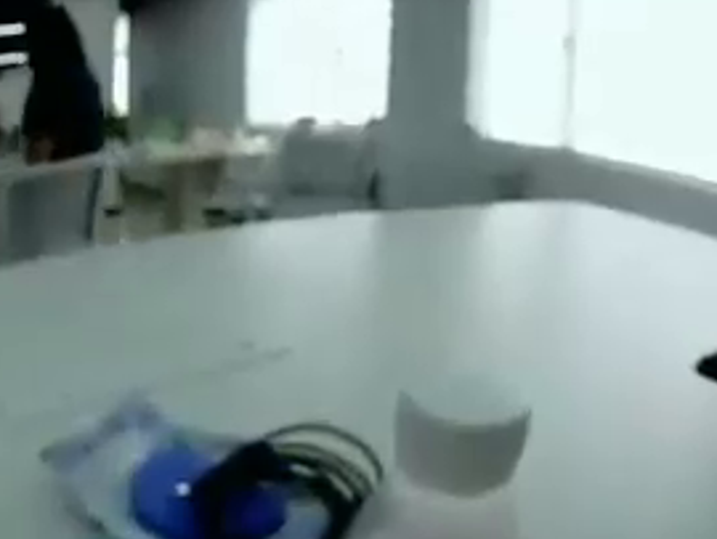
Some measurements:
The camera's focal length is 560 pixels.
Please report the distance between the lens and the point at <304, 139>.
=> 275 cm
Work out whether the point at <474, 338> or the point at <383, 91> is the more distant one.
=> the point at <383, 91>
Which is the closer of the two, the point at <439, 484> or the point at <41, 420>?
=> the point at <439, 484>
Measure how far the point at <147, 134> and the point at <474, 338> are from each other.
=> 334 cm
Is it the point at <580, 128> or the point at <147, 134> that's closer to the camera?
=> the point at <580, 128>
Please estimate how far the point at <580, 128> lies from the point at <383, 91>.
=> 135 cm
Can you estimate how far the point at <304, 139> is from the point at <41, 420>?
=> 247 cm
